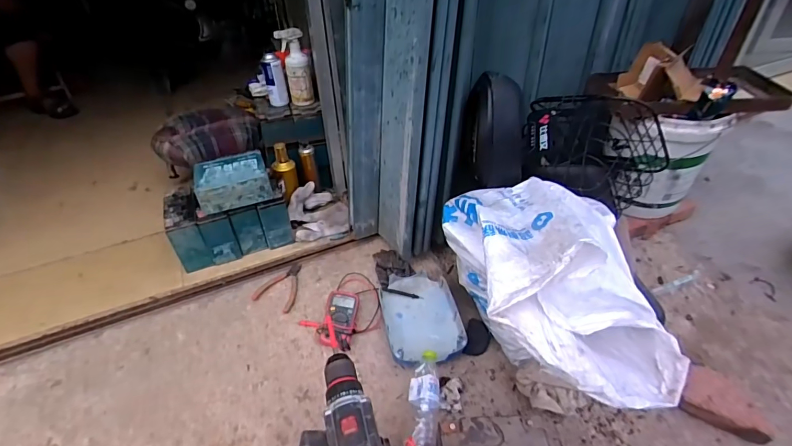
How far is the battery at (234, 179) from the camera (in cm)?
108.6
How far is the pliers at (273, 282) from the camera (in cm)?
106.8
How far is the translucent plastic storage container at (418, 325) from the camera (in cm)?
99.7
